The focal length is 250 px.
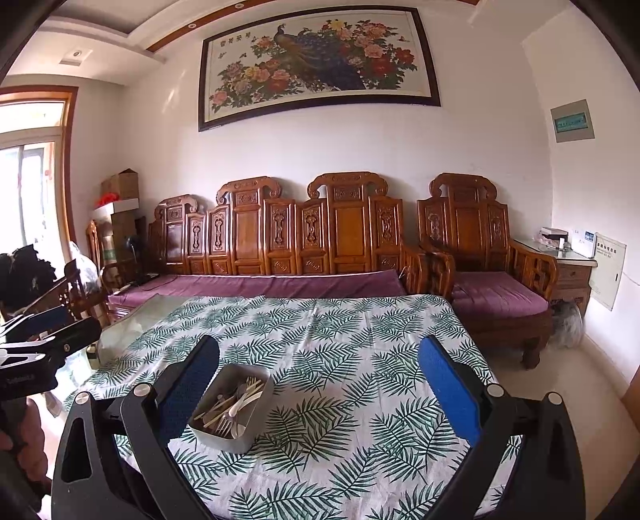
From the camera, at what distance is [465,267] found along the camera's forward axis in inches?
56.33

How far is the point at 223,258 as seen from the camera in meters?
1.74

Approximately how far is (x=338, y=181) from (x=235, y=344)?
1.23m

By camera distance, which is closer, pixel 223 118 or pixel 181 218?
pixel 223 118

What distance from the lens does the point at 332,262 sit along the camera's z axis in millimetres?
1604

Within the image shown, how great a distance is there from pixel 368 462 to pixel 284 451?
0.495 feet

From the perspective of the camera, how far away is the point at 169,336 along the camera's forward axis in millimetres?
734

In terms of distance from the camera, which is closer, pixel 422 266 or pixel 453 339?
pixel 453 339

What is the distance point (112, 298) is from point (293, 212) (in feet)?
4.98

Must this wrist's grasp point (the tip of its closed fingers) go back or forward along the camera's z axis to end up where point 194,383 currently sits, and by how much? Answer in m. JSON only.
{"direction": "back", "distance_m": 0.044}

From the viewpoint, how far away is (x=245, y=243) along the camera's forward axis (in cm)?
170.2

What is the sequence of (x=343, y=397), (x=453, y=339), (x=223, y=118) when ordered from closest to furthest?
(x=343, y=397), (x=453, y=339), (x=223, y=118)

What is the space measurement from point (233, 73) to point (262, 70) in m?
0.26

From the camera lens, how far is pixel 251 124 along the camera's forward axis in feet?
5.07

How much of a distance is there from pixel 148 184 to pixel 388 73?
2.23 m

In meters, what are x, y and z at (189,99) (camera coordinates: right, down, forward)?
(-1.114, -1.467, 1.529)

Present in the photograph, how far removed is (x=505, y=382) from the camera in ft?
3.01

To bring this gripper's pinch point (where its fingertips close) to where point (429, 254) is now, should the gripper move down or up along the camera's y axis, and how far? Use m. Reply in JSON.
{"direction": "up", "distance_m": 0.107}

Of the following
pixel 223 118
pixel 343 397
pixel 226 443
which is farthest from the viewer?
pixel 223 118

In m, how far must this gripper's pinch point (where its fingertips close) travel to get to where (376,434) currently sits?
0.38

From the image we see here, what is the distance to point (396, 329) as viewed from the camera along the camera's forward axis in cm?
72.5

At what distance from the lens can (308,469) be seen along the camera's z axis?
1.035 ft

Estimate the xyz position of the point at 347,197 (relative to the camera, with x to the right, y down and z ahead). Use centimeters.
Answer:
(18.7, -47.0, 155.3)

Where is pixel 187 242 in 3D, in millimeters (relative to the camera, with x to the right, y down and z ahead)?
(-1062, -222, 1797)

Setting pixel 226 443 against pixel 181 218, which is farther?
pixel 181 218

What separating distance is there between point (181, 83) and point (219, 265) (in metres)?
1.75

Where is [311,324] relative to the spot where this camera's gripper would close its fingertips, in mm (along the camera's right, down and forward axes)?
(-25, 141, 664)
